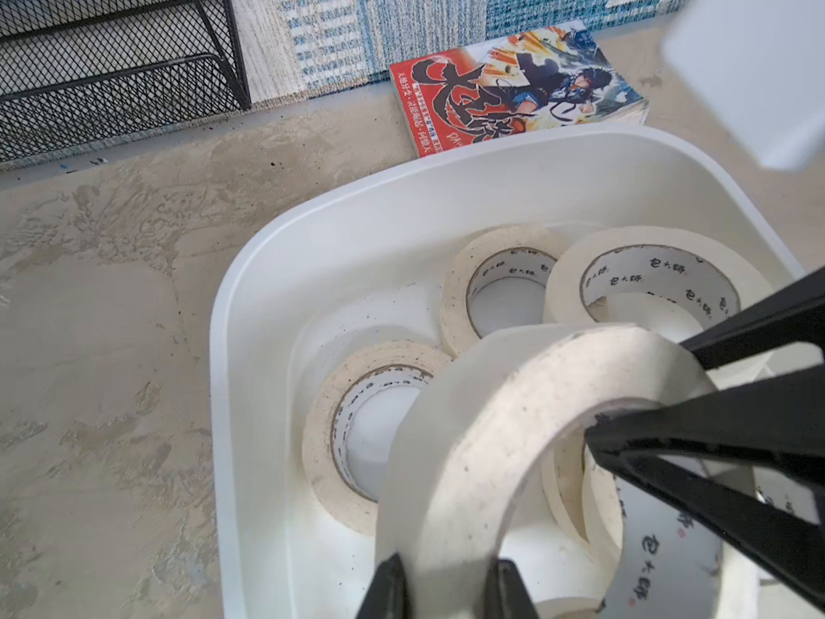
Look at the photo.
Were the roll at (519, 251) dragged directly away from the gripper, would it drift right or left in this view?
right

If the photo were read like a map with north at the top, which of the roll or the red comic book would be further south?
the roll

